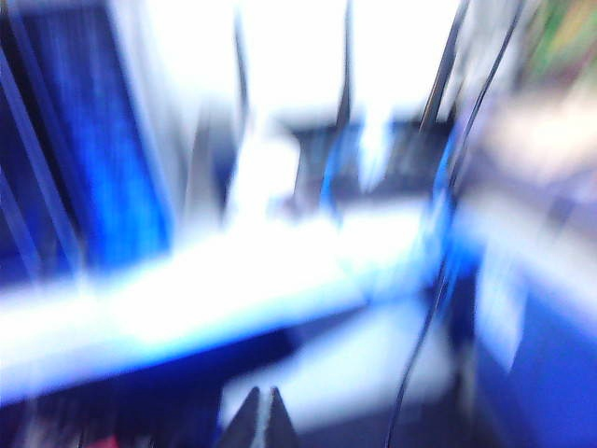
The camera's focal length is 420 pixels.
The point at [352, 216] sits 51 centimeters from the camera.
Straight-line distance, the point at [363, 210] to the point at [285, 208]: 10 centimeters.
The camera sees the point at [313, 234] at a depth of 51 centimeters.
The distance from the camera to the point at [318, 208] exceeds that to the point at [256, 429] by 44 centimeters.
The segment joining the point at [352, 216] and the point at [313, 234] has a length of 5 centimeters.
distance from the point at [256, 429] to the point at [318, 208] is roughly 45 centimeters
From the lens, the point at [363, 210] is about 52 centimeters away.
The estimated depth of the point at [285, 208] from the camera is 52 centimeters.
